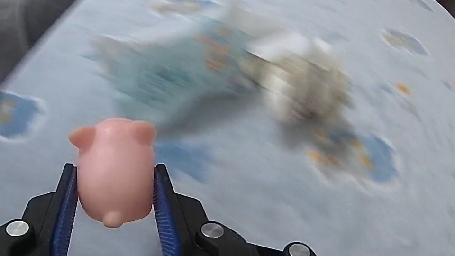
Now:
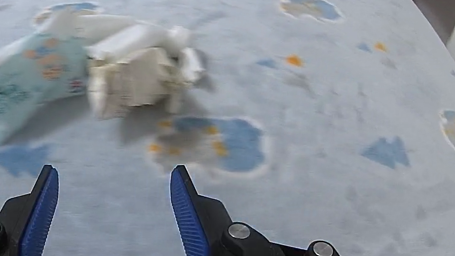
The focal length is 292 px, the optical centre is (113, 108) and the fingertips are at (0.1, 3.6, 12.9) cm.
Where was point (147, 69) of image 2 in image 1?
[330, 77]
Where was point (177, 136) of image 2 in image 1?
[332, 146]
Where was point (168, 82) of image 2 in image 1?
[335, 94]
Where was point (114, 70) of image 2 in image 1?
[302, 73]
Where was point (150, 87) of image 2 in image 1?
[327, 95]
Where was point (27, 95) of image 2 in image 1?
[191, 84]
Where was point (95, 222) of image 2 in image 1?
[268, 230]
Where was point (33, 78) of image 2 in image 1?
[198, 67]
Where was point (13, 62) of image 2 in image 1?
[181, 43]
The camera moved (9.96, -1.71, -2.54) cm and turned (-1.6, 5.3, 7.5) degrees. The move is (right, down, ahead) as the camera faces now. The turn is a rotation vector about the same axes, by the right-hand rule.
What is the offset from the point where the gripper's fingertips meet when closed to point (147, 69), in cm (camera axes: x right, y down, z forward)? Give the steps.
Same point in image 1: (330, 77)
Lens distortion: too large to triangulate
Depth ≈ 18.8 cm
Right of the camera = (x − centre x) × depth ÷ focal length = (147 − 113) × 18.8 ÷ 292 = 2.2 cm
Down from the camera = (y − centre y) × depth ÷ focal length = (69 − 108) × 18.8 ÷ 292 = -2.5 cm
Offset = (right, down, depth) − fingertips = (2.2, -2.5, 18.8) − (0.1, 3.6, 12.9) = (2.1, -6.1, 5.9) cm
Between the fingers? no
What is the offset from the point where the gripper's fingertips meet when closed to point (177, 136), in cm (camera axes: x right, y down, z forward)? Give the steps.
Same point in image 1: (332, 146)
Lens distortion: too large to triangulate
Depth ≈ 20.8 cm
Right of the camera ≈ 4.7 cm
Down from the camera ≈ 2.1 cm
Offset = (right, down, depth) − fingertips = (4.7, 2.1, 20.8) − (0.1, 3.6, 12.9) = (4.6, -1.5, 7.9) cm
Between the fingers? no
